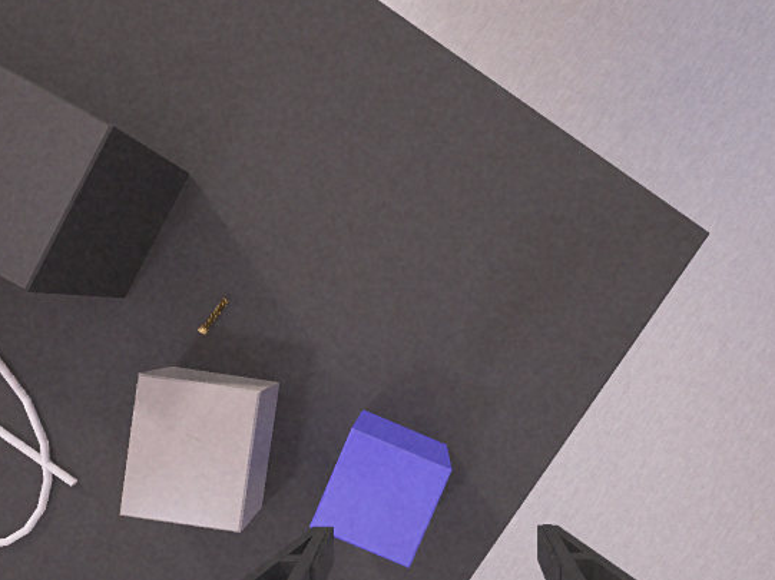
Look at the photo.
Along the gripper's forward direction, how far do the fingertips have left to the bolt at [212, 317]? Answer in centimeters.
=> 8.3 centimeters.
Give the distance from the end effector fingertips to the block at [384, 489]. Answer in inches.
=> 1.9 inches.
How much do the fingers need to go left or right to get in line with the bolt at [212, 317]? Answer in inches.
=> 3.9 inches to the left.
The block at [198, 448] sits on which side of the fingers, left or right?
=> Left.
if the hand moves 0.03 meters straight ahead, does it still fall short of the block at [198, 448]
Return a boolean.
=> True
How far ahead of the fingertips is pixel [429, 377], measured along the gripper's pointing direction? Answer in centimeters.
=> 8.8 centimeters.
